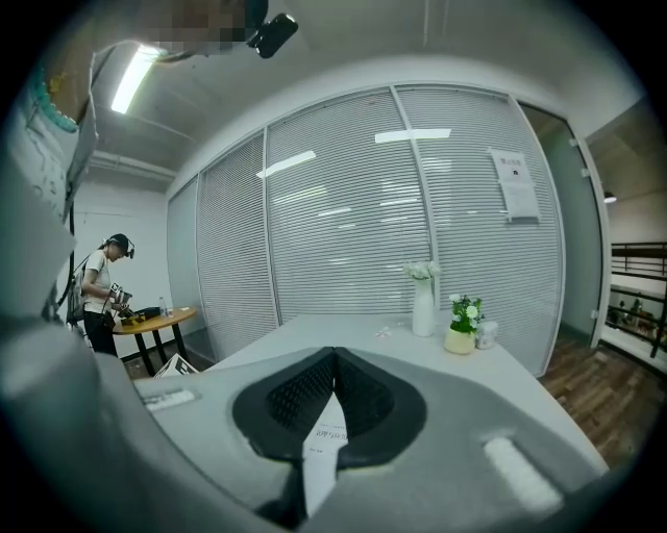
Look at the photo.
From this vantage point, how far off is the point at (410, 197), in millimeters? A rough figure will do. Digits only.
851
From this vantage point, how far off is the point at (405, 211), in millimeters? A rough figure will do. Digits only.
865
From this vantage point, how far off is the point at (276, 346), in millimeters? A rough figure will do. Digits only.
627
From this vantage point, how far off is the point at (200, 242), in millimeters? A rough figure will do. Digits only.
1416
